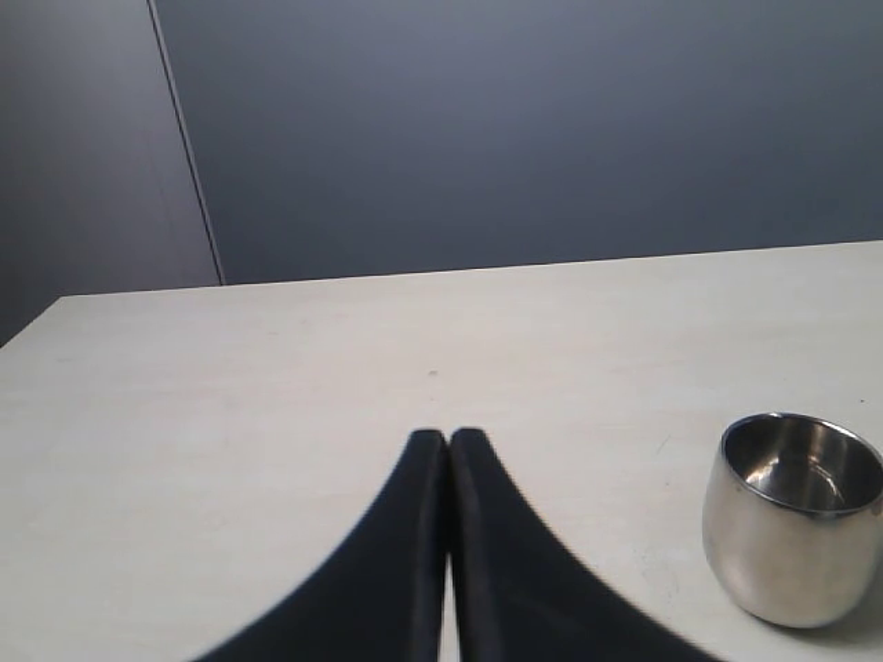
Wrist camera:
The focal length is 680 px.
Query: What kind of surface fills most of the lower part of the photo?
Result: A pale, light-coloured tabletop
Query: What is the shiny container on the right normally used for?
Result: Holding drinks or other contents
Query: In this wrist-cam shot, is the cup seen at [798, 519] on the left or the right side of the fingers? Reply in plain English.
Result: To reach the cup seen at [798, 519], the hand has to go right.
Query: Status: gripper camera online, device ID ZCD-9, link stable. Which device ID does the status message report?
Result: ZCD-9
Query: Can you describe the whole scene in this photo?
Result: A shiny silver metal cup stands near the right edge of a pale, mostly empty tabletop. Two dark gripper fingers reach in from the bottom of the view. Behind the table is a plain blue-grey background, with a lighter grey panel at the left.
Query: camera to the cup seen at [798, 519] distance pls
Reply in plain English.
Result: The distance between the lens and the cup seen at [798, 519] is 29.9 cm.
